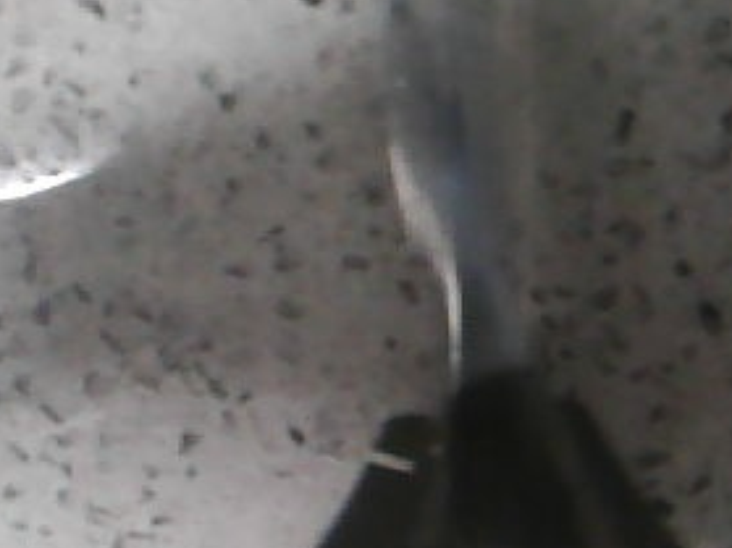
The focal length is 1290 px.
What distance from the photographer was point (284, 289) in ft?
0.406

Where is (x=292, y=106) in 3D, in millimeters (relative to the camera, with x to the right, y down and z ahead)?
(-7, -15, 118)

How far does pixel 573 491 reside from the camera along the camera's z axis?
96mm

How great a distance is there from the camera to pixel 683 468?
0.423 ft

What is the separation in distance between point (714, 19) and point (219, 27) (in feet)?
0.146

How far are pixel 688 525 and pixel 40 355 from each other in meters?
0.066

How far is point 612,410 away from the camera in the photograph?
0.127 m

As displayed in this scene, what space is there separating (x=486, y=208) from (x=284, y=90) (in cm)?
2.2

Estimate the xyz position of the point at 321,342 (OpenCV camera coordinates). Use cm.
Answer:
(-0.4, 0.6, 12.5)

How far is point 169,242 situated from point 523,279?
3.3 centimetres

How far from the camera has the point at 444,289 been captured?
4.85 inches

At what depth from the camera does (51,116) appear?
0.390 ft

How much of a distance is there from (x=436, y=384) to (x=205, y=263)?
0.025 meters

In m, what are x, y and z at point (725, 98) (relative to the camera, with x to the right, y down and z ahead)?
(0.033, -0.016, 0.116)

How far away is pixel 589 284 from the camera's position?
0.123 m

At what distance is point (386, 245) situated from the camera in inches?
4.79

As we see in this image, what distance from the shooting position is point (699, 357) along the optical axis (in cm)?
12.5

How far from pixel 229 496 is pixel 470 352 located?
0.028m
